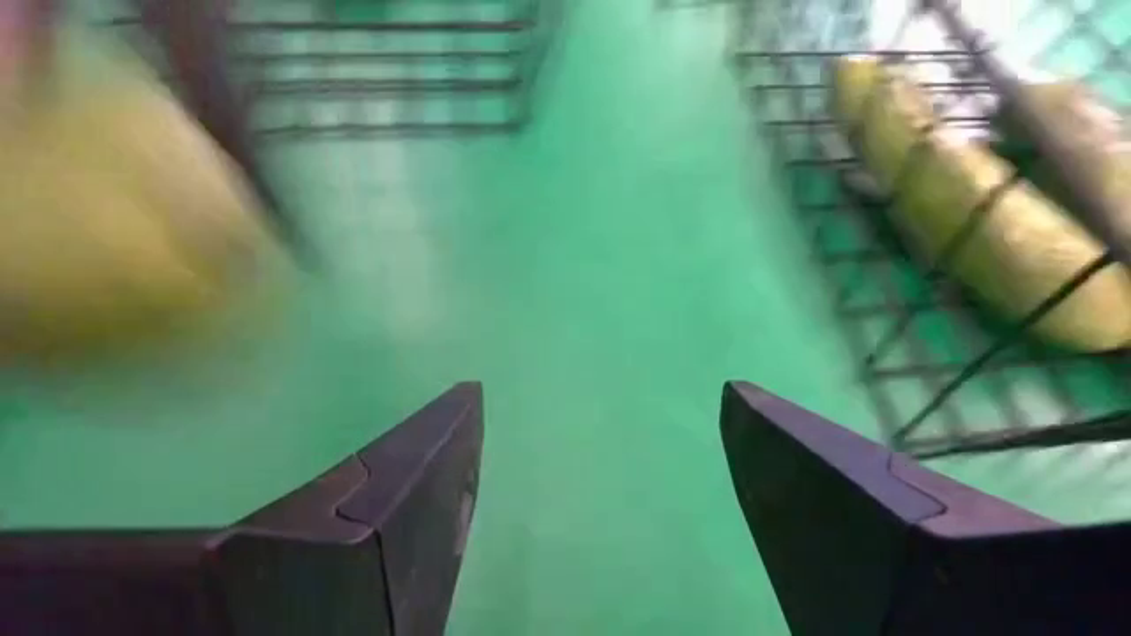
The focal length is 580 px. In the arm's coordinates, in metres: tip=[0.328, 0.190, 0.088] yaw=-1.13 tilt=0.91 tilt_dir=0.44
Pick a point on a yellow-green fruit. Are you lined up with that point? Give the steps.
Yellow-green fruit: at (1027, 249)
Where the gripper would land if it went straight down: (591, 525)
Gap right in the image ≈ 0.172 m
Gap up in the image ≈ 0.098 m
Image right, in the arm's axes = (cos(yaw), sin(yaw)) = (cos(-1.13), sin(-1.13)) = (0.427, -0.904)
Image up, in the arm's axes = (-sin(yaw), cos(yaw)) = (0.904, 0.427)
Move = gap right * image right + gap up * image up = 0.172 * (0.427, -0.904) + 0.098 * (0.904, 0.427) = (0.162, -0.114) m
Goal = tip + move = (0.328, 0.190) + (0.162, -0.114) = (0.490, 0.076) m
Distance to move = sqrt(0.162^2 + (-0.114)^2) = 0.198 m
Lined up (within 0.02 m)? 0.198 >= 0.02, so no
